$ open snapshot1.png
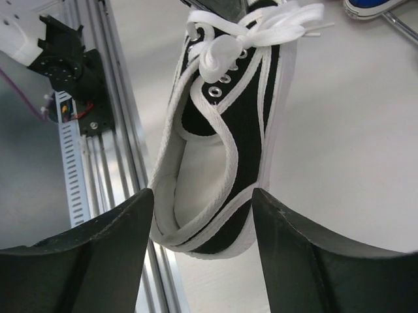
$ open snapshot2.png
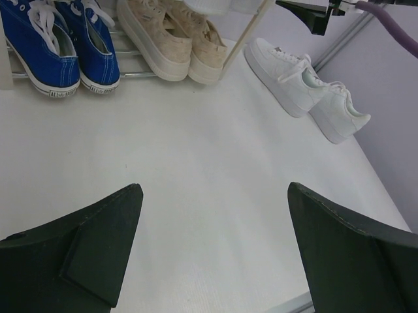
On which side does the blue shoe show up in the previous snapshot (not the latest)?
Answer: Right
